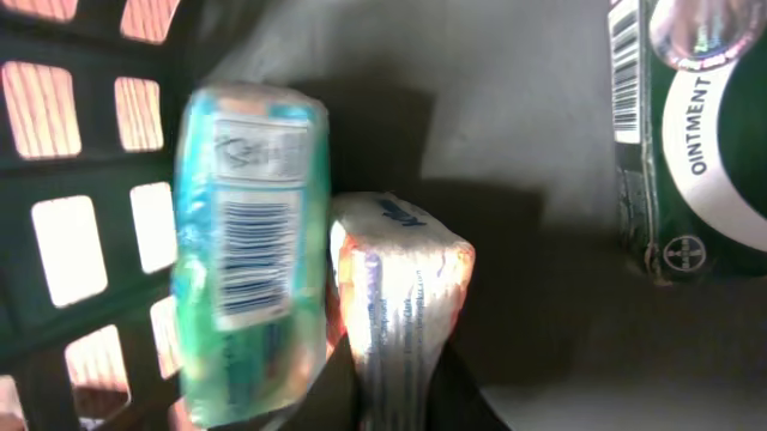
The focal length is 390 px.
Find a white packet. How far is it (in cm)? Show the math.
Pixel: (402, 298)
Endpoints: (343, 311), (459, 311)
Span in the image = 459 - 343 = 116 px
Physical span ≈ 2.2 cm
Depth = focal length · physical span / span in the image = 390 · 2.2 / 116 = 7.4 cm
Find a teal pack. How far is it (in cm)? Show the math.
Pixel: (246, 250)
Endpoints: (178, 255), (325, 257)
Span in the image = √((325 - 178)² + (257 - 255)²) = 147 px
Physical span ≈ 3.2 cm
Depth = focal length · physical span / span in the image = 390 · 3.2 / 147 = 8.5 cm
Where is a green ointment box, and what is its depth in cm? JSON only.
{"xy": [694, 132], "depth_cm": 7.6}
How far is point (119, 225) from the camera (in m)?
0.104
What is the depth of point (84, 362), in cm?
9.8
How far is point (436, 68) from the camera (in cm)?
10.7
